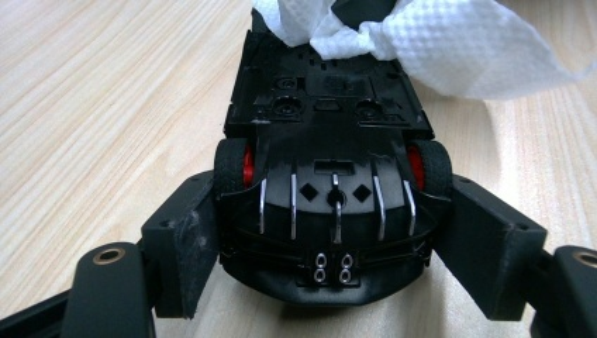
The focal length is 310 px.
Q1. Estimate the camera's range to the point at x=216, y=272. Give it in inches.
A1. It's 4.3 in away.

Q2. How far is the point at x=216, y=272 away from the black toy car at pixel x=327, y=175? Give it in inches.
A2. ~2.4 in

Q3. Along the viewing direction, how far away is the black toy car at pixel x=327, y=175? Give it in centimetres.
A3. I'd say 7.5 cm.

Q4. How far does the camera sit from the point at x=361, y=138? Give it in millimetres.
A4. I'd estimate 82 mm.

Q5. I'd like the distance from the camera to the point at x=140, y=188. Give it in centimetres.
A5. I'd estimate 13.8 cm.

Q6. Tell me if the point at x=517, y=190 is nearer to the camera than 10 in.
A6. yep

